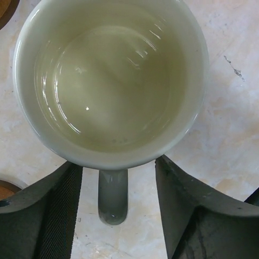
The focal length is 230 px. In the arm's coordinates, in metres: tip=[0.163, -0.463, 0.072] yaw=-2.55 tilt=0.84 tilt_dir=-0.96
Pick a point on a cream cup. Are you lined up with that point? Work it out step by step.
Cream cup: at (110, 81)
Going straight down, the gripper lands at: (118, 159)
Error right in the picture ≈ -0.003 m
Error up in the picture ≈ 0.047 m
Picture right, in the arm's axes = (cos(yaw), sin(yaw)) = (cos(-2.55), sin(-2.55)) = (-0.830, -0.558)
Picture up, in the arm's axes = (-sin(yaw), cos(yaw)) = (0.558, -0.830)
Move = error right × picture right + error up × picture up = -0.003 × (-0.830, -0.558) + 0.047 × (0.558, -0.830) = (0.029, -0.037) m
New position = tip + move = (0.163, -0.463) + (0.029, -0.037) = (0.192, -0.500) m
Distance to move = √(0.029² + (-0.037)²) = 0.047 m
Lined up (within 0.02 m)? 0.047 ≥ 0.02, so no
